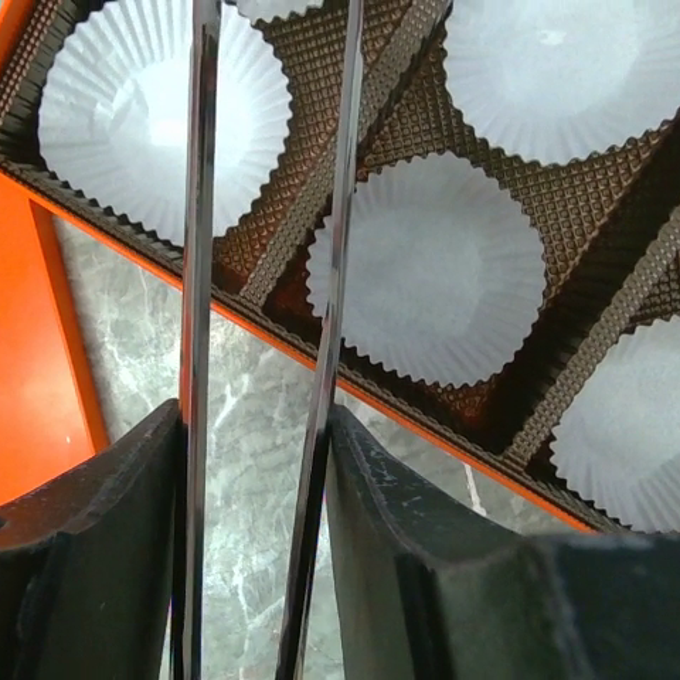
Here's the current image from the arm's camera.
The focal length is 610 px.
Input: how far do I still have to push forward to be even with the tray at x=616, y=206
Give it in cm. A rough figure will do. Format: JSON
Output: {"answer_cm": 9}
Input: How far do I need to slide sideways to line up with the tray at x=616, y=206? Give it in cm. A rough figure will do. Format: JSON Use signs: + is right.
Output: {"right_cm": 12}
